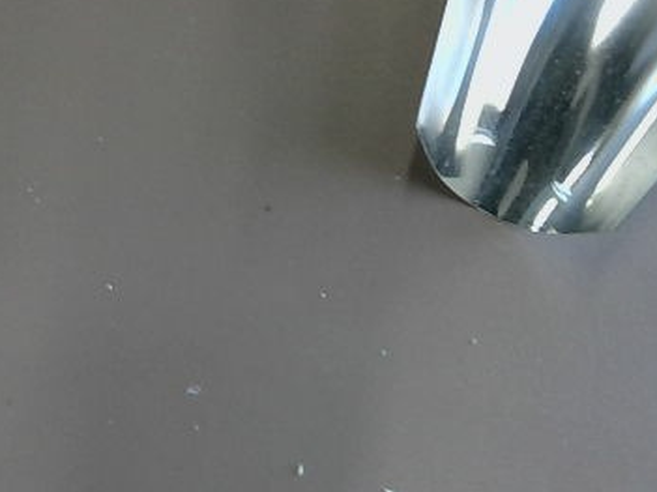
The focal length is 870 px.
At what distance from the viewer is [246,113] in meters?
0.288

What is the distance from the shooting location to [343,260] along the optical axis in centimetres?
28.6

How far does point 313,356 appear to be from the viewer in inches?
11.35

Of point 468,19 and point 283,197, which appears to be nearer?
point 468,19

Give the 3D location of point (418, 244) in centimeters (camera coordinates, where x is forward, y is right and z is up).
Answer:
(28.4, 2.9, 0.1)

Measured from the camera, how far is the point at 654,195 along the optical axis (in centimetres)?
27.6

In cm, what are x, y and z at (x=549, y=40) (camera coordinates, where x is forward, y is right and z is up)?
(25.6, 6.7, 6.2)

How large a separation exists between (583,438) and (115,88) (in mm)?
192

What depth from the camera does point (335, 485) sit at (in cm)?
28.9

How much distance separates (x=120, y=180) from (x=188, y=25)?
0.186 feet

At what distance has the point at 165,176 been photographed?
0.291 meters

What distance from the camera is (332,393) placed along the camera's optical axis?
28.8 cm

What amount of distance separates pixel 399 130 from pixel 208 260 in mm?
77

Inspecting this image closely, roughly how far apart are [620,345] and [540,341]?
2.6 cm

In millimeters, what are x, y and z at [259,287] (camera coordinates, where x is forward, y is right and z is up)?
(289, -23, -13)

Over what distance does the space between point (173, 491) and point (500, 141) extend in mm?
155

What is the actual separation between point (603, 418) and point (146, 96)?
0.183 meters

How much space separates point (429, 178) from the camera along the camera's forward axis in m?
0.283

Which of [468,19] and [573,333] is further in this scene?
[573,333]

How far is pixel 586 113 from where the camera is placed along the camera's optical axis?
10.03 inches
